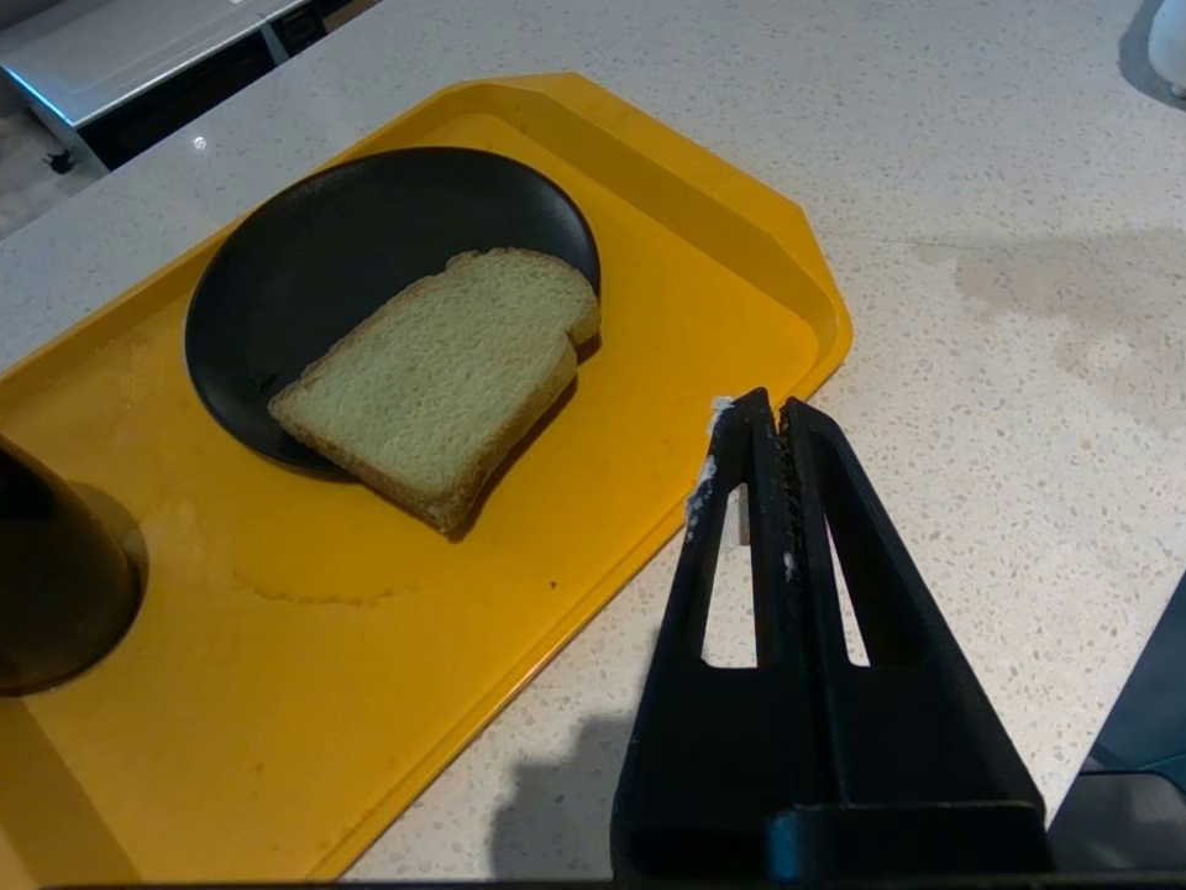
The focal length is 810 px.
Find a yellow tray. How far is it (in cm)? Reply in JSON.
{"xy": [335, 640], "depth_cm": 32.9}
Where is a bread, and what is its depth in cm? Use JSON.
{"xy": [429, 391], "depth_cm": 34.4}
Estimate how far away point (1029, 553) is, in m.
0.35
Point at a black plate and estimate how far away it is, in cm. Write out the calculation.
Position in the image: (362, 230)
Edge pixels: (206, 406), (538, 173)
Span in the image = √((538 - 206)² + (406 - 173)²) = 406 px
Real span ≈ 19.9 cm
Depth = focal length × real span / span in the image = 810 × 19.9 / 406 = 39.7 cm
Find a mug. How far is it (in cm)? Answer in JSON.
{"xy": [22, 572], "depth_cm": 27.3}
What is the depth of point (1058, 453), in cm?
37.0
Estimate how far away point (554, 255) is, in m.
0.41
